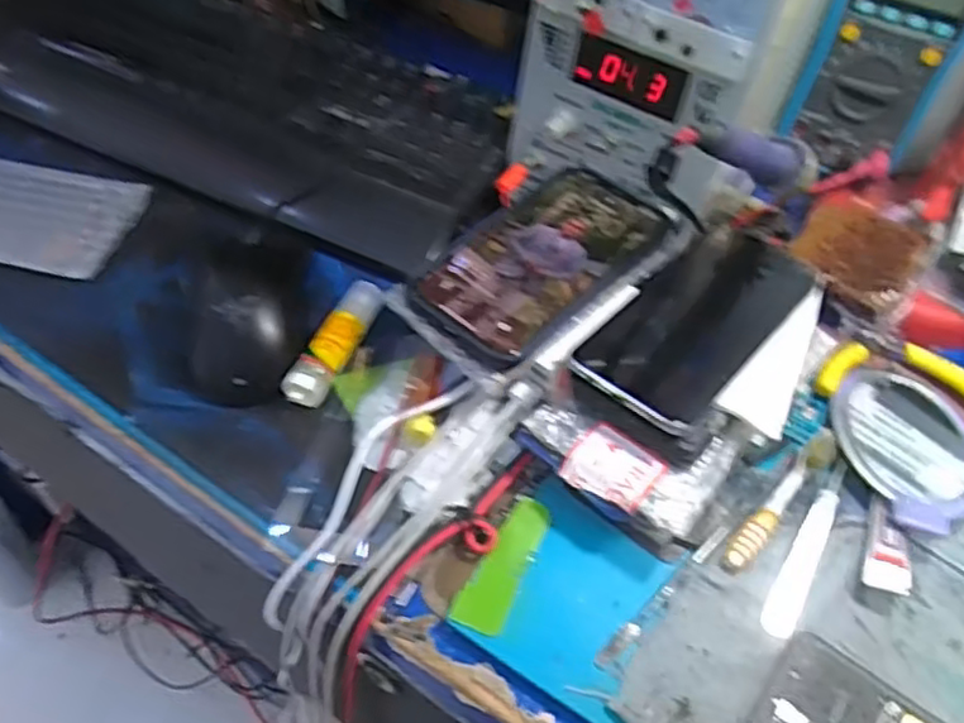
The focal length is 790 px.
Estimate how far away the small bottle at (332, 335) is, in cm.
45.6
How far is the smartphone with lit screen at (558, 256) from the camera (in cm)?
45.6
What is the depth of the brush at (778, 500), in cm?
40.9
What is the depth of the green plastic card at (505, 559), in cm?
38.5
